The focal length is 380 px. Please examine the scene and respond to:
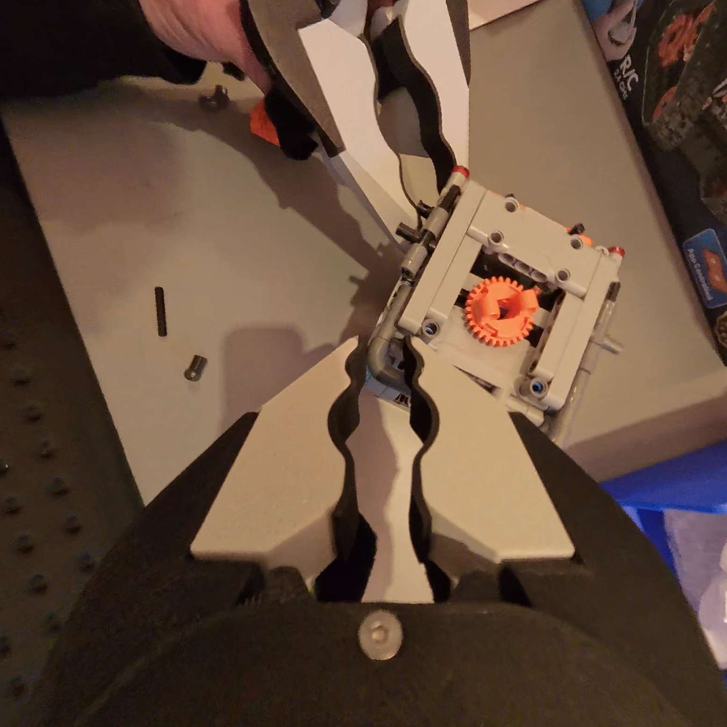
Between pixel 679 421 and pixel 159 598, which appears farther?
pixel 679 421

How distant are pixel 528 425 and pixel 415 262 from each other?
86 millimetres

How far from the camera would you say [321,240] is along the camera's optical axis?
261 mm

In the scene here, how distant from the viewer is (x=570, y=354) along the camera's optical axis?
14.5 cm

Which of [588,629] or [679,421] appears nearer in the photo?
[588,629]

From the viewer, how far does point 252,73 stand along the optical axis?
0.568 ft

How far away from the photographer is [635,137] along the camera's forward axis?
0.286 meters

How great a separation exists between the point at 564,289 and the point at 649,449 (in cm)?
17.9

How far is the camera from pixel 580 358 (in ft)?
0.478

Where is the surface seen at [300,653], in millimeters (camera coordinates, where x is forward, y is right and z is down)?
(47, -8, 37)

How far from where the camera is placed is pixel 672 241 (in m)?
0.276

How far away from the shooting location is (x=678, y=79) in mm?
243

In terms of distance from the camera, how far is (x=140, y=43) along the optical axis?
19.9 centimetres

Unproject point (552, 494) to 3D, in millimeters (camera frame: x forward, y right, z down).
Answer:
(70, 37, 26)

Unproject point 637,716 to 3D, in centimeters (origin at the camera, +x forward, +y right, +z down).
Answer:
(4.0, 3.1, 4.0)

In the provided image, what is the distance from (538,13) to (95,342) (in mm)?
405

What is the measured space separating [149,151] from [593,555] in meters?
0.320

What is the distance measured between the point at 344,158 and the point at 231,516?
14.9 centimetres

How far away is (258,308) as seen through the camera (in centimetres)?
25.2

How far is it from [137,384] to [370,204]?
0.177m
